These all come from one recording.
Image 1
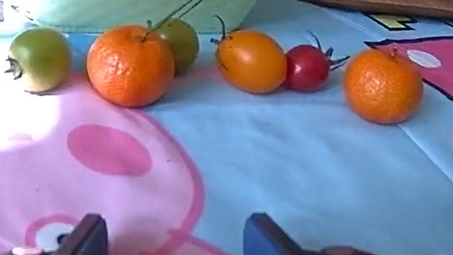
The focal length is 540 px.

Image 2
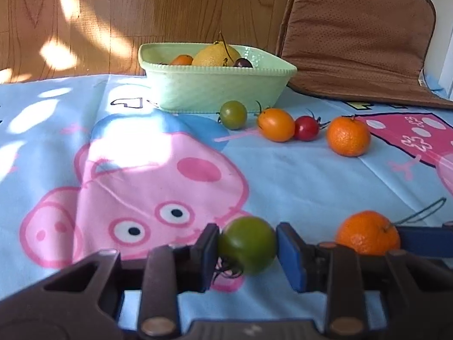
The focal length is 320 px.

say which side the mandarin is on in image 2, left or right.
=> Right.
